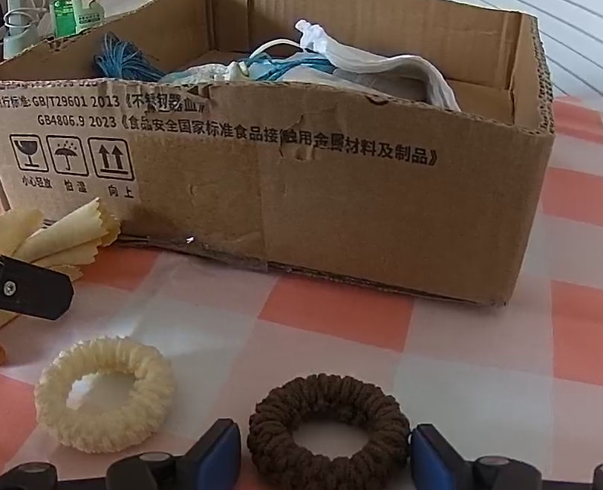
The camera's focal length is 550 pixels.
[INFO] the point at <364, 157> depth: 18.3 cm.
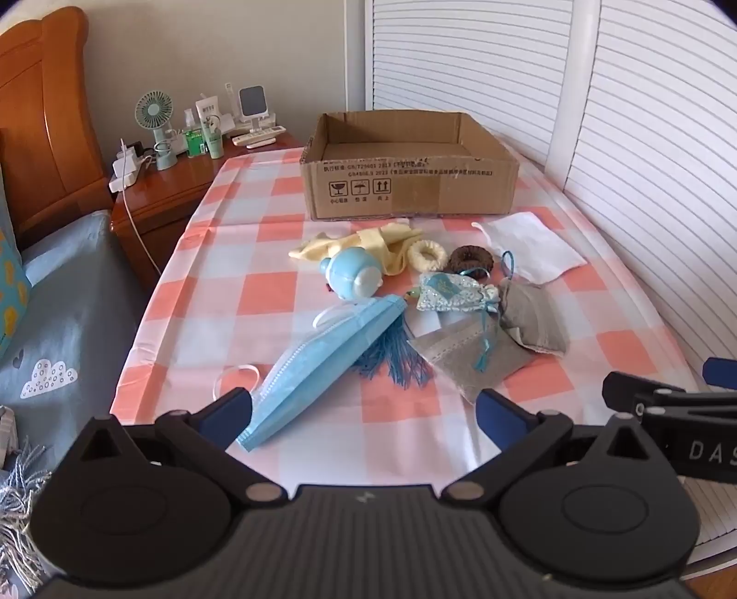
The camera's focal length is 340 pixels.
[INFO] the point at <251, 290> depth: 32.8 cm.
